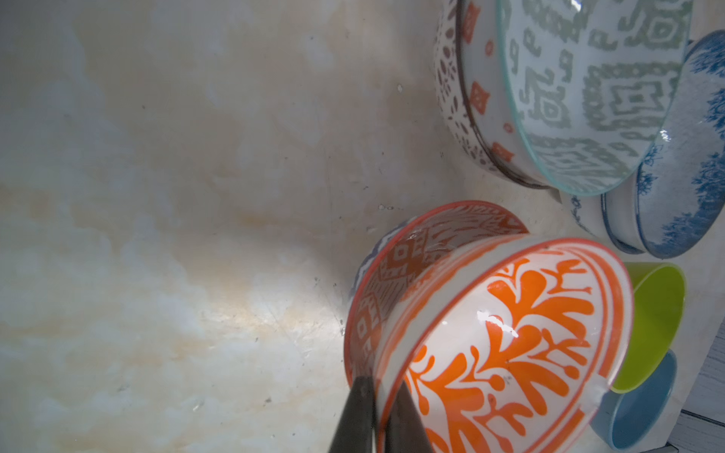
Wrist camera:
Between the white dark-latticed bowl @ (x=456, y=89) and the orange-white leaf-patterned bowl @ (x=511, y=345), the distance is 4.7 inches.
The camera is separated from the point at (x=377, y=202) by 6.1 inches.
The extra depth of the point at (x=539, y=366) over the white dark-latticed bowl @ (x=456, y=89) is 0.8 inches.
Going straight from the point at (x=573, y=255) to the point at (x=124, y=195) covers 7.5 inches.
